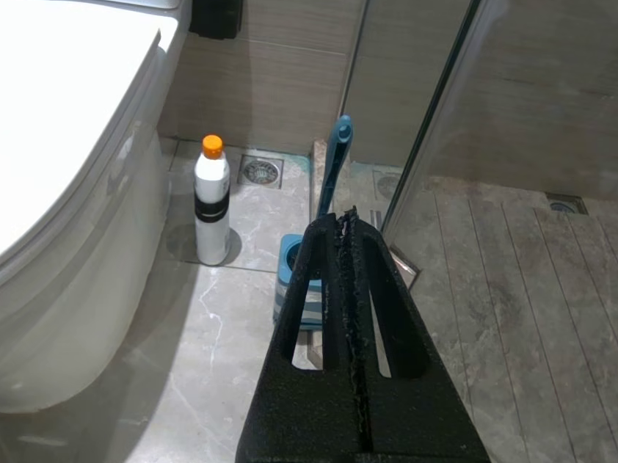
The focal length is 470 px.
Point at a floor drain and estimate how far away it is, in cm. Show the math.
Pixel: (260, 169)
Opposite edges: (241, 169), (281, 174)
Size in pixels = √((281 − 241)² + (174 − 169)²) = 40 px
Actual size ≈ 9.6 cm
Distance from the camera = focal length × actual size / size in pixels = 470 × 9.6 / 40 = 112.8 cm
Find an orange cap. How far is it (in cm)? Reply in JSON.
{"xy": [212, 144], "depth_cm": 77.0}
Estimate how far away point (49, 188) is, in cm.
43.5
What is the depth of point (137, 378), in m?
0.769
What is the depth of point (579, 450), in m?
0.739
